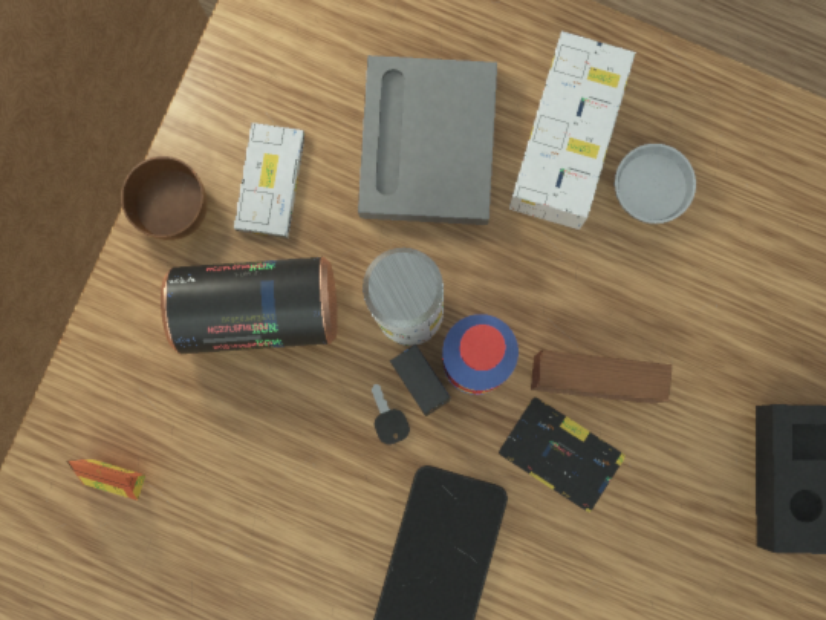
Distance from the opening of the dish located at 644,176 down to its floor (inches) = 0.4
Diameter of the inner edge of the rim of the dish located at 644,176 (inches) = 2.3
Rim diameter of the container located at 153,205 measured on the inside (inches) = 2.4
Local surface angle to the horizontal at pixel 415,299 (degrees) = 0
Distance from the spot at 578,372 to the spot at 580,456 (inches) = 3.4
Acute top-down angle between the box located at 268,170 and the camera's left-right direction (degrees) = 81
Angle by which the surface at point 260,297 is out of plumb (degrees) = 89
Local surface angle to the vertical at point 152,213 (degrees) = 90
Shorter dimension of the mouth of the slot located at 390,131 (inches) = 0.7
